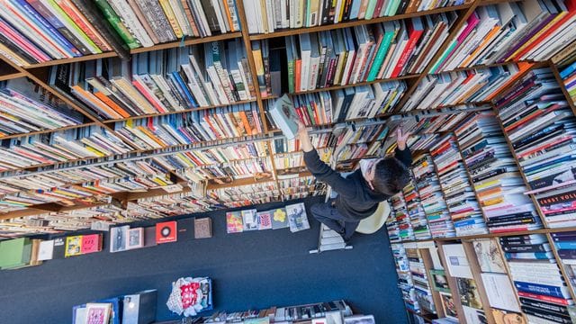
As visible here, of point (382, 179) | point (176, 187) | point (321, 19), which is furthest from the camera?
point (176, 187)

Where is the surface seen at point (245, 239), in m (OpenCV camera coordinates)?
(-0.65, 1.18, 3.80)

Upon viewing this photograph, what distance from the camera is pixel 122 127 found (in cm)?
150

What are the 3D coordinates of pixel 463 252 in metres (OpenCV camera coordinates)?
(1.43, 0.74, 2.05)

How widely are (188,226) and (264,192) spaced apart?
5.02ft

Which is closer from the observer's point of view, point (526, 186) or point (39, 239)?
point (526, 186)

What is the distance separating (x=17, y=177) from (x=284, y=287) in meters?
3.07

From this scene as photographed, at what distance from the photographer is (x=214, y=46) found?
112cm

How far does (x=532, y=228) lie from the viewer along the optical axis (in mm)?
1447

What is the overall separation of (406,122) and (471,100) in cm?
39

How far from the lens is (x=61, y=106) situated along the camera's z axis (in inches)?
52.1

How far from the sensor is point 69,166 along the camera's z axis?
188cm

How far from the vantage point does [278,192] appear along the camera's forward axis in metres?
3.36

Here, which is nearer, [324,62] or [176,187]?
[324,62]

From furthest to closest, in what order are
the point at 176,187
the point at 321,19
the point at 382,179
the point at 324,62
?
1. the point at 176,187
2. the point at 382,179
3. the point at 324,62
4. the point at 321,19

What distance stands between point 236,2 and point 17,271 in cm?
550

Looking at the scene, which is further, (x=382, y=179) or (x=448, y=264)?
(x=448, y=264)

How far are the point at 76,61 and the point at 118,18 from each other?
380 mm

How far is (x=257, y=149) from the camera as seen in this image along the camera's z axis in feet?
6.72

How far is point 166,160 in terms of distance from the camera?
2027 millimetres

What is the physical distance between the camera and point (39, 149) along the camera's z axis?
5.26 feet

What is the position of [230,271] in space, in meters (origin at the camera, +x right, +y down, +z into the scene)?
(-0.83, 1.59, 3.67)

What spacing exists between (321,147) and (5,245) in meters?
5.20
